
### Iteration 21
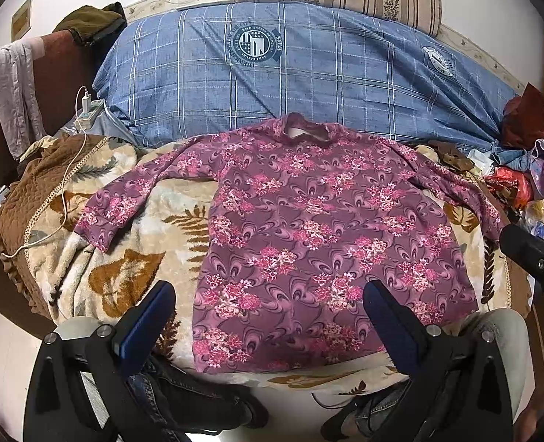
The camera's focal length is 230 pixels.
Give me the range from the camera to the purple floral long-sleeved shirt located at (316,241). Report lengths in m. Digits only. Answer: 0.345
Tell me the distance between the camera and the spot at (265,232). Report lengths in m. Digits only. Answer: 0.350

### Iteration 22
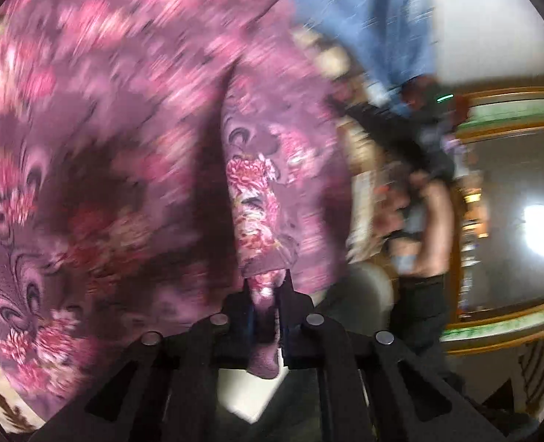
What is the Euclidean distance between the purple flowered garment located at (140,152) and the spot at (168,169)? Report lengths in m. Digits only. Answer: 0.022
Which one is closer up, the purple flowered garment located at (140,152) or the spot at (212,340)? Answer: spot at (212,340)
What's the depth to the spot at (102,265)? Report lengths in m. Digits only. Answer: 0.096
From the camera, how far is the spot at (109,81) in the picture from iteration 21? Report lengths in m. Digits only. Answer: 0.505
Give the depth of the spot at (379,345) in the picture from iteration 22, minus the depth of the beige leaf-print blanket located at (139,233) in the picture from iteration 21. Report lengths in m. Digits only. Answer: -0.280
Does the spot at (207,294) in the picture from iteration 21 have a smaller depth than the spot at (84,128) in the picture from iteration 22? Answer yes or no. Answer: No.
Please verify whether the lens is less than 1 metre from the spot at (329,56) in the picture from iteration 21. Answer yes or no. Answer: Yes.
